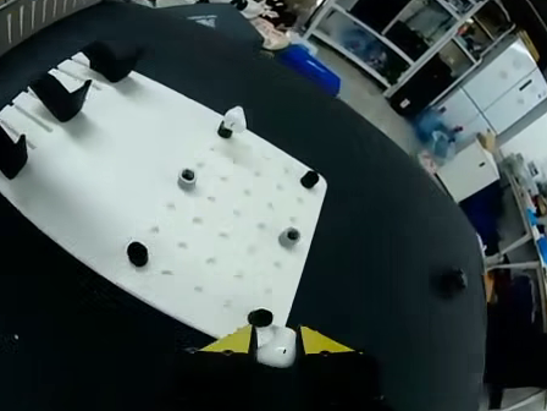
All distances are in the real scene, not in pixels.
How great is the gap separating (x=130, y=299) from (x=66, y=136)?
0.129 meters

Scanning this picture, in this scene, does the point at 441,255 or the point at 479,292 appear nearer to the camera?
the point at 441,255

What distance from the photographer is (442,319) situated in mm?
235

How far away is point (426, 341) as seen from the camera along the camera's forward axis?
209 millimetres

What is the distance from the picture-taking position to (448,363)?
8.24 inches

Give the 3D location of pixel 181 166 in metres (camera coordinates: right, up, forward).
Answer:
(-0.065, 0.028, 0.173)

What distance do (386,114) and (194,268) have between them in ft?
9.049

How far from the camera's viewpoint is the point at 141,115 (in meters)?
0.177

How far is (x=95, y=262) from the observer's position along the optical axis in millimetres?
120

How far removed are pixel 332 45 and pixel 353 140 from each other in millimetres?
2896

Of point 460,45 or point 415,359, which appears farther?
point 460,45

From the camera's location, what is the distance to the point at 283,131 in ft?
0.824

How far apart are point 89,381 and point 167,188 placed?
132mm

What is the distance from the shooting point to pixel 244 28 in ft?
2.004

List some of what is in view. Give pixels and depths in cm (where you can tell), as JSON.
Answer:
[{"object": "small white earbud", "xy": [275, 349]}, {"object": "black peg", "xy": [261, 317], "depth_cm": 13.9}]

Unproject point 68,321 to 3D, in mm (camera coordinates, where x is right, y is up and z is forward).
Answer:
(-117, -62, 101)

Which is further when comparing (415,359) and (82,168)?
(415,359)

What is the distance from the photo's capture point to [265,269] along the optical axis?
16.4 centimetres
